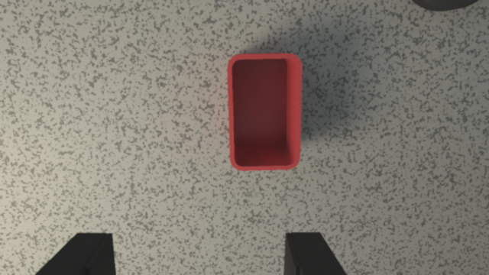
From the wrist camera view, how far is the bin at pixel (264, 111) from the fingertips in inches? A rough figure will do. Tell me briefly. Roughly 10 inches.
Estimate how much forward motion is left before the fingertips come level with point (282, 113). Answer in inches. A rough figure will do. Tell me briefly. 10 inches from the fingertips.
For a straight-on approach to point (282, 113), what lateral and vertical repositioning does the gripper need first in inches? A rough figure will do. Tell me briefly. 2 inches right and 0 inches up.
